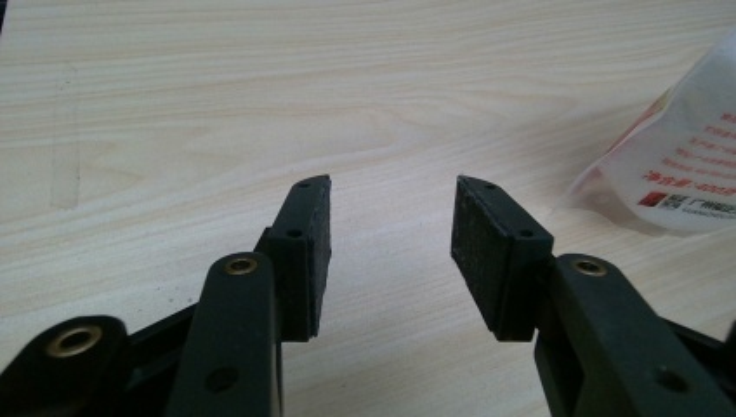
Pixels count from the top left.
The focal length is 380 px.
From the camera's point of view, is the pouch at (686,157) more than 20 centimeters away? no
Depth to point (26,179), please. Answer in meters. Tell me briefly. From the lens, point (26,179) is about 0.150 meters away.
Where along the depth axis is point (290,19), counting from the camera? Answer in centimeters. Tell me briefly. From the viewpoint of this photo, point (290,19) is 23.1 centimeters away.
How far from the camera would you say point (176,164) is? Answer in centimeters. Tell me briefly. Point (176,164) appears at a camera distance of 16.4 centimeters.
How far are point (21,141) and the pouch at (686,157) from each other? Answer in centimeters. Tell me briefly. The distance of point (21,141) from the pouch at (686,157) is about 26.3 centimeters.
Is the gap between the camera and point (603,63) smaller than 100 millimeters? no
